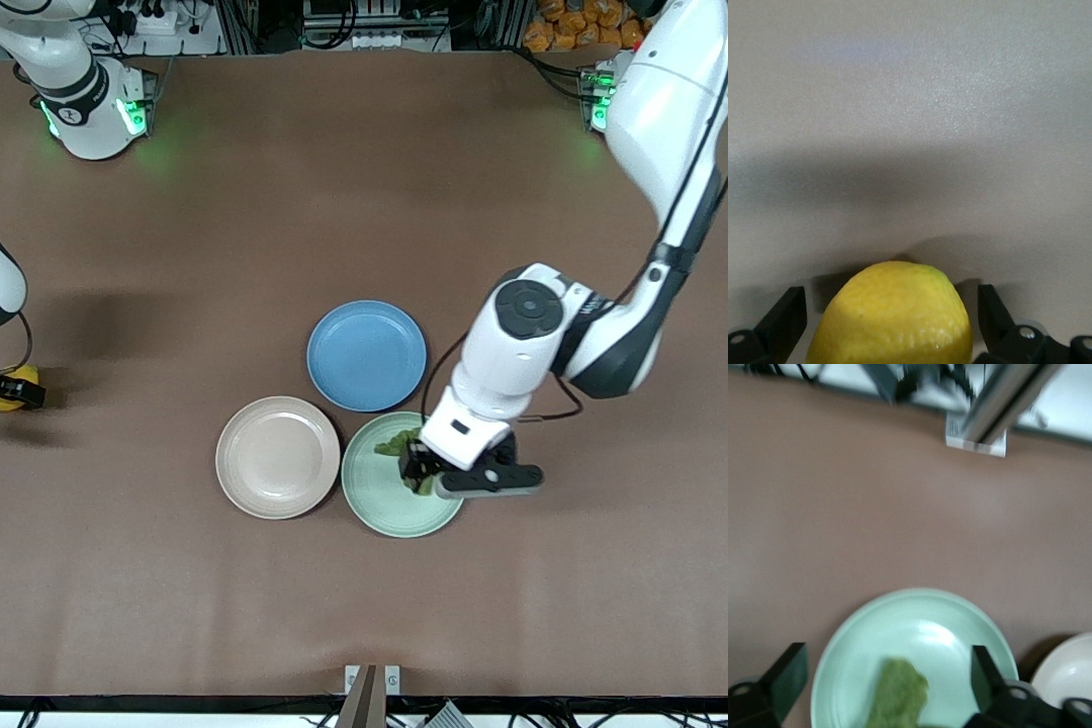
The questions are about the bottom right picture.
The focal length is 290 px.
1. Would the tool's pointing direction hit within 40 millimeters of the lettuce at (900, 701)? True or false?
false
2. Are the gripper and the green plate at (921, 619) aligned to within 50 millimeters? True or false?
true
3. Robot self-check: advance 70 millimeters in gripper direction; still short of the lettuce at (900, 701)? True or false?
true
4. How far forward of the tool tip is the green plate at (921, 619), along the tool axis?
The axial distance from the jaws to the green plate at (921, 619) is 122 millimeters.
